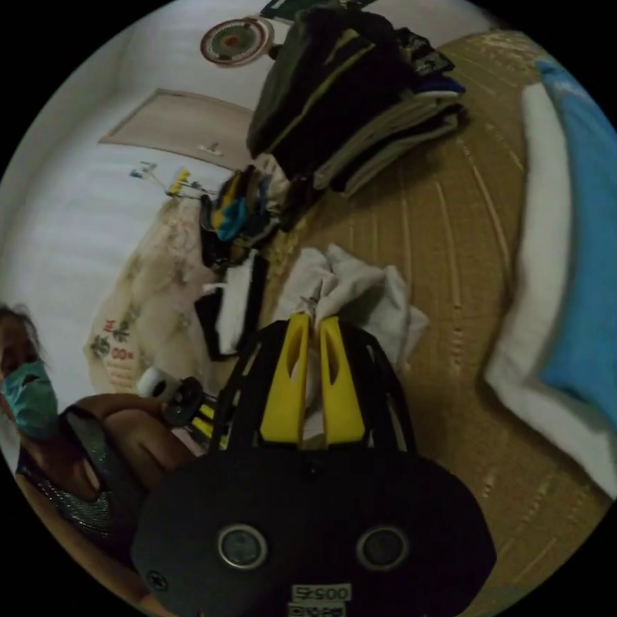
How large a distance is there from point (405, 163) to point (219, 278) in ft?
4.10

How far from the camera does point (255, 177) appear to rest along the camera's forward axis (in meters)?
0.67

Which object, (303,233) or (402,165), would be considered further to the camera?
(303,233)

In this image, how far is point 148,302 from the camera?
98.3 cm

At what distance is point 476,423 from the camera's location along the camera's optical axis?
4.70 inches

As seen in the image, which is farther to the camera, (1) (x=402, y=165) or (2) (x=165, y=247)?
(2) (x=165, y=247)

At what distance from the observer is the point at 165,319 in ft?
3.37

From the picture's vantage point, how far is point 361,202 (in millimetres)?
348

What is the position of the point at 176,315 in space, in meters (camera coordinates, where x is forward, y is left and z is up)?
(1.074, 0.822, -0.029)

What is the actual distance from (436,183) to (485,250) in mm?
131

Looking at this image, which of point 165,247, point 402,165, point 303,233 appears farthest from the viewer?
point 165,247

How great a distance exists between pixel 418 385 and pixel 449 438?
68 mm

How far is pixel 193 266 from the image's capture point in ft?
3.84

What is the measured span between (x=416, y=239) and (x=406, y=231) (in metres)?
0.03

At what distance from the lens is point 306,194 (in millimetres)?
512

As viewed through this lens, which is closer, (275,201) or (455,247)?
(455,247)

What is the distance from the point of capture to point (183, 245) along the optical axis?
44.63 inches

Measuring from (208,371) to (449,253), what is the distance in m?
1.28

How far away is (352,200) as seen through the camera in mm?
374

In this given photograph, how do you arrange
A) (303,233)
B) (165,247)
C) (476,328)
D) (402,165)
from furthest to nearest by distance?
1. (165,247)
2. (303,233)
3. (402,165)
4. (476,328)

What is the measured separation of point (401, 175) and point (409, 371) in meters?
0.31

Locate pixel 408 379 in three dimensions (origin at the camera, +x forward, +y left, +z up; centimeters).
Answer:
(19.6, -11.3, -8.0)

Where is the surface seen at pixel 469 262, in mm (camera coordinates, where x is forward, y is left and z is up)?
(163, -168, 52)
